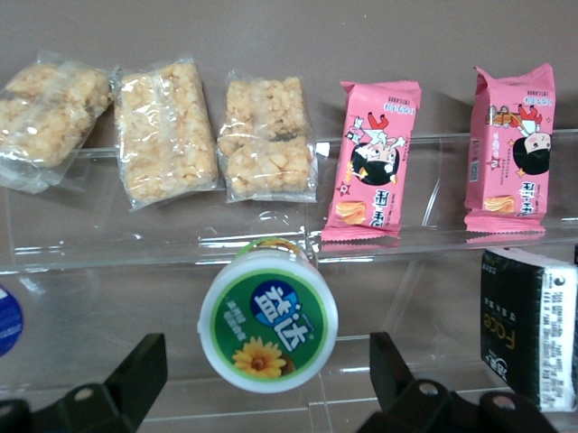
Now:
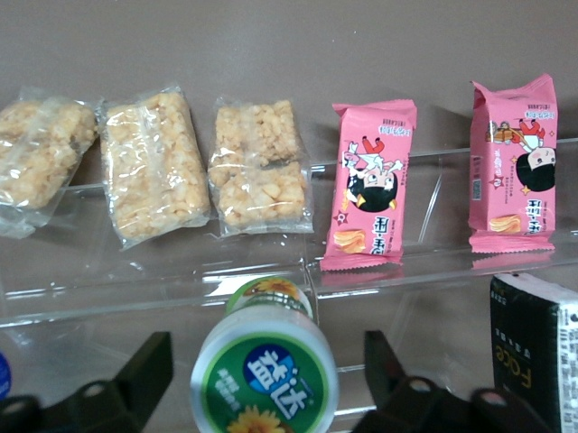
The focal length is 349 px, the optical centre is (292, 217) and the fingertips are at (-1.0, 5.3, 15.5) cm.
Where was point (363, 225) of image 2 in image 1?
[364, 198]
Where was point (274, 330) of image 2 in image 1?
[280, 268]
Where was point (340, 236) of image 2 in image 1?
[342, 207]
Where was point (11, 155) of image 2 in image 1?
[28, 114]
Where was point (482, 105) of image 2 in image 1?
[484, 91]
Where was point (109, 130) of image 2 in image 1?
[123, 96]
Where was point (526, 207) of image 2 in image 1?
[521, 189]
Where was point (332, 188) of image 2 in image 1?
[336, 163]
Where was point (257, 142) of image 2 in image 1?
[266, 114]
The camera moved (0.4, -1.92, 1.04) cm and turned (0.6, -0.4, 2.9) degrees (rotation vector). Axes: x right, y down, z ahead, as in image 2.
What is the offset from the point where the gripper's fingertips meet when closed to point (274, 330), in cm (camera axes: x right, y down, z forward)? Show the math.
Same point in image 1: (280, 268)
Lens distortion: small
Corrected for the turn = (280, 268) rotated by (-0.6, 0.4, -2.9) degrees = (285, 272)
Shift in y = 272 - 330 = -58 px
Pixels from centre = 272 - 217 = 55 px
Depth = (focal length * move down - pixels from centre * move ahead) / shift = (349 * (-1.92) - 55 * 1.04) / (-58) = (-670.08 - 57.2) / (-58) = -727.28 / (-58) = 12.5 cm
Right of the camera = (x - centre x) * depth / focal length = (274 - 292) * 12.5 / 349 = -0.6 cm
Down from the camera = (y - centre y) * depth / focal length = (330 - 217) * 12.5 / 349 = 4.0 cm
From the fingertips = (right, down, depth) - fingertips = (-0.6, 4.0, 12.5) - (-1.0, 5.3, 15.5) = (0.4, -1.3, -3.0) cm
Between the fingers? maybe
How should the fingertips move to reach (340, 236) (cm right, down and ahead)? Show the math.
Same point in image 1: (342, 207)
Lens distortion: small
Corrected for the turn = (342, 207) rotated by (-0.6, 0.4, -2.9) degrees = (344, 208)
Shift in y = 208 - 236 = -28 px
Pixels from centre = 208 - 217 = -9 px
Depth = (focal length * move down - pixels from centre * move ahead) / shift = (349 * (-1.92) - (-9) * 1.04) / (-28) = (-670.08 - (-9.36)) / (-28) = -660.72 / (-28) = 23.6 cm
Right of the camera = (x - centre x) * depth / focal length = (340 - 292) * 23.6 / 349 = 3.2 cm
Down from the camera = (y - centre y) * depth / focal length = (236 - 217) * 23.6 / 349 = 1.3 cm
From the fingertips = (right, down, depth) - fingertips = (3.2, 1.3, 23.6) - (-1.0, 5.3, 15.5) = (4.2, -4.0, 8.1) cm
Between the fingers? no
